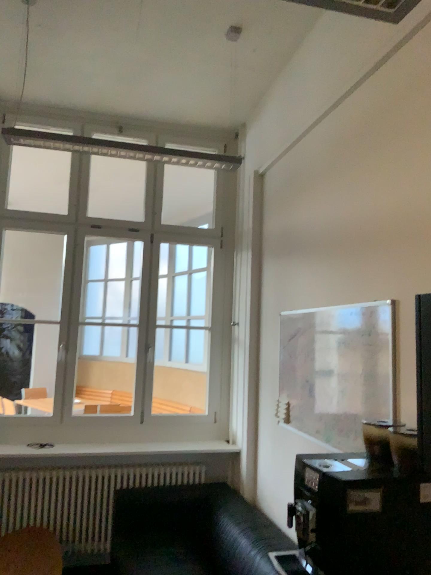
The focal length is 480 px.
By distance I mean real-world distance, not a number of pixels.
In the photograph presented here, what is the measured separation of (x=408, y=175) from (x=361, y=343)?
733 millimetres

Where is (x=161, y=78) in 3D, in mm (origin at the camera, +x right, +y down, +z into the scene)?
(-370, -1415, 3340)

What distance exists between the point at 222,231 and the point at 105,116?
1.35m

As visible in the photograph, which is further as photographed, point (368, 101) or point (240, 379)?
point (240, 379)

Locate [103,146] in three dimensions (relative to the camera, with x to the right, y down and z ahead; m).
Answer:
(-0.64, -0.78, 2.76)

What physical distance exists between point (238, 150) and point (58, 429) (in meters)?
2.72

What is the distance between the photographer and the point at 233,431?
3.81 meters

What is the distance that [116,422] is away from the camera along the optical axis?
3787 millimetres

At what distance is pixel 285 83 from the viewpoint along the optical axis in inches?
125

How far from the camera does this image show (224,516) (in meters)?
2.98

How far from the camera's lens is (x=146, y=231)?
4.04 meters

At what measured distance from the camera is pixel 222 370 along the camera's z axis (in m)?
4.07

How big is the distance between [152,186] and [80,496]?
8.14 ft

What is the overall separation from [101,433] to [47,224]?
1.71 metres

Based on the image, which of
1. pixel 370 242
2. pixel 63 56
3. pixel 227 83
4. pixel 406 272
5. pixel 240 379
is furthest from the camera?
pixel 240 379

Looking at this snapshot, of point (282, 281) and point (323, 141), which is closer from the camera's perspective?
point (323, 141)

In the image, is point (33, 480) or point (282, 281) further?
point (33, 480)

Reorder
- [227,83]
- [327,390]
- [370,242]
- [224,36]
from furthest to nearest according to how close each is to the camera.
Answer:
[227,83]
[224,36]
[327,390]
[370,242]

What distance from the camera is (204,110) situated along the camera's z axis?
12.4 ft

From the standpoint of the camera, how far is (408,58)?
1902 mm

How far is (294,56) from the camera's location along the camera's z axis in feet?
9.90

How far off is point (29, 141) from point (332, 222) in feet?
5.75

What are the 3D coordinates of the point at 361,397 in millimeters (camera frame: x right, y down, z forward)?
(636, 504, 2072)
